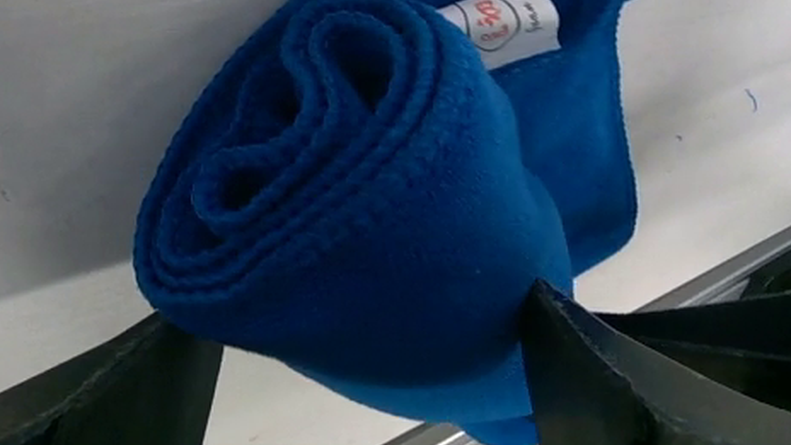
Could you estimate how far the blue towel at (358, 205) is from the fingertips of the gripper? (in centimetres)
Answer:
Estimated at 5.1 centimetres.
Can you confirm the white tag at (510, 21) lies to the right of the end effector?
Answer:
Yep
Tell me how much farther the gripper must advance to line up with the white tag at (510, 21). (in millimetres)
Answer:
Looks like 37 millimetres.
